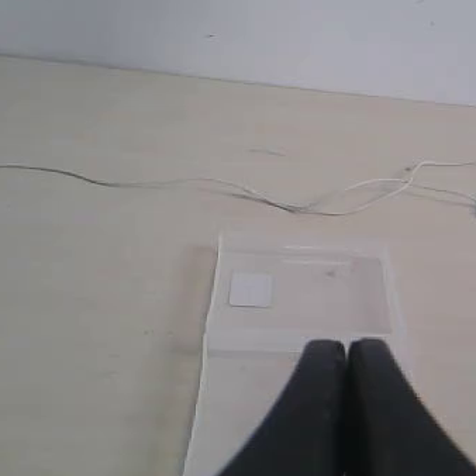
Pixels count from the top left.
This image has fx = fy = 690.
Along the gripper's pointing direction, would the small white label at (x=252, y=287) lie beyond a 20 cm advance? Yes
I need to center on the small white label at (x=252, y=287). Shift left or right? Left
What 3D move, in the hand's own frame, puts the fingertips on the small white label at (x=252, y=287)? Left 5.4 cm, down 12.9 cm, forward 28.5 cm
